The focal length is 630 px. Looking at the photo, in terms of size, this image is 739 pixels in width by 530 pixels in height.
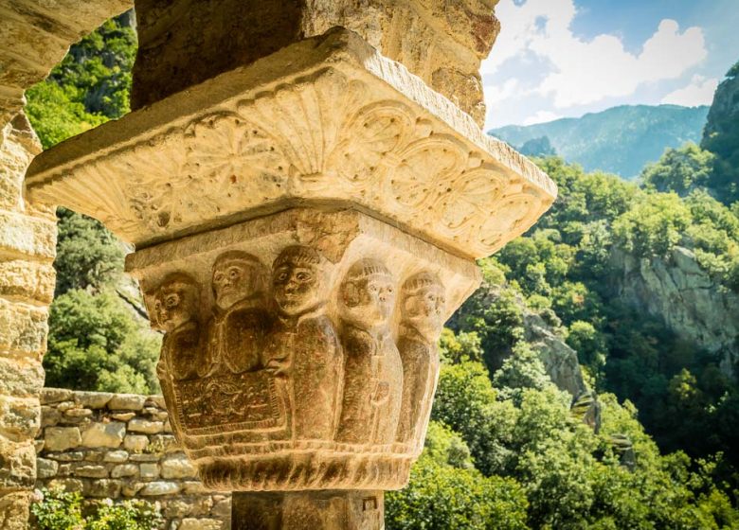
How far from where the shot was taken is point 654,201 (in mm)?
36938

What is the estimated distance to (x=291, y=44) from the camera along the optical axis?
108 centimetres

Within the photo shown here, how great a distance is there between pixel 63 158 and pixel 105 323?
9.67m

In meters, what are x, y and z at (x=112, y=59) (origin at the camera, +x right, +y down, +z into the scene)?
(-7.06, -5.66, 17.20)

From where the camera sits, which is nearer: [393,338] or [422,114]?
[422,114]

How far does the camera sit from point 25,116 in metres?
2.63

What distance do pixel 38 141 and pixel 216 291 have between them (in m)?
1.75

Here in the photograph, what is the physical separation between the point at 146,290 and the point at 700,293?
3309 cm

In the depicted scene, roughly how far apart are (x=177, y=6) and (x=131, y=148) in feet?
1.42

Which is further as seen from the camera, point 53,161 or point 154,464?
point 154,464

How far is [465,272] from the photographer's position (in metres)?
1.63

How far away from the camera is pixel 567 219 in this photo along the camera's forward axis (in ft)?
132

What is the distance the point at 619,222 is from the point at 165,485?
34.8 m

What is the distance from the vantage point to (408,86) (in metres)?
1.14

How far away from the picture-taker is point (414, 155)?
125 cm

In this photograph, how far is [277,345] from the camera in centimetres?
125

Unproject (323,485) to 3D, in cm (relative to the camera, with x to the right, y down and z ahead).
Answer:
(-9, 45, 128)

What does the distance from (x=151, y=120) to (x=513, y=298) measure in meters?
26.4

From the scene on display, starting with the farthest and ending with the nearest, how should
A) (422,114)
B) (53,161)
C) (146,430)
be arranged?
1. (146,430)
2. (53,161)
3. (422,114)

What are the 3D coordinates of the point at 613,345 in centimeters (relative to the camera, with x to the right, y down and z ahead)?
(1279, 425, 3288)

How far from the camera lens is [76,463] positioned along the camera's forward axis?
4.79m

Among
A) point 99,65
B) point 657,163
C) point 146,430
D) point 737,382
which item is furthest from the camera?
point 657,163

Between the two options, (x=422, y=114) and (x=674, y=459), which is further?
(x=674, y=459)
